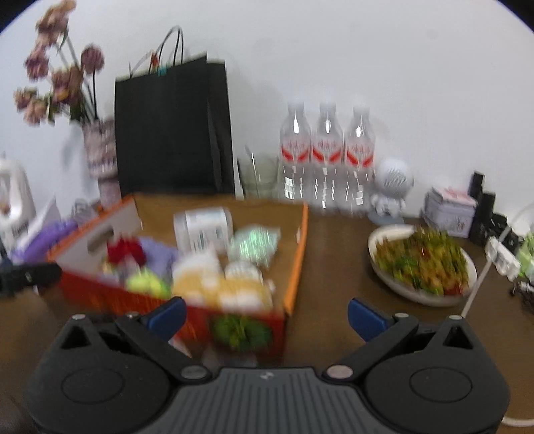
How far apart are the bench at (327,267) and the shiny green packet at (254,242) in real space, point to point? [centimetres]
approx. 11.5 cm
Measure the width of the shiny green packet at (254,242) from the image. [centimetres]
approx. 6.3 cm
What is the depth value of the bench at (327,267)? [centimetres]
approx. 35.0 cm
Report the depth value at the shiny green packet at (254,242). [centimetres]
approx. 31.3 cm
